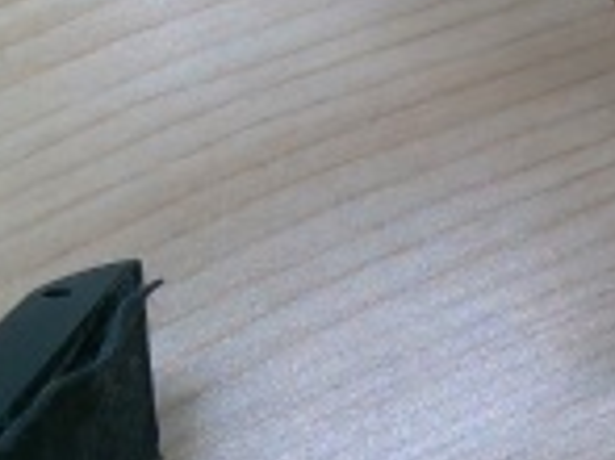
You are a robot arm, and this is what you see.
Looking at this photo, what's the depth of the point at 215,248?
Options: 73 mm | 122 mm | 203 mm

122 mm

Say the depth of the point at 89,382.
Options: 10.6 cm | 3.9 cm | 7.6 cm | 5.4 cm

7.6 cm

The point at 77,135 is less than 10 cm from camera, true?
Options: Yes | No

No

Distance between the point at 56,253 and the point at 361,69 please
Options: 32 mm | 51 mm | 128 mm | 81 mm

51 mm

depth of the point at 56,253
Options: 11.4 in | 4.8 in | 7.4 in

4.8 in

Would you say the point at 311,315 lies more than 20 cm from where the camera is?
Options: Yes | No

No

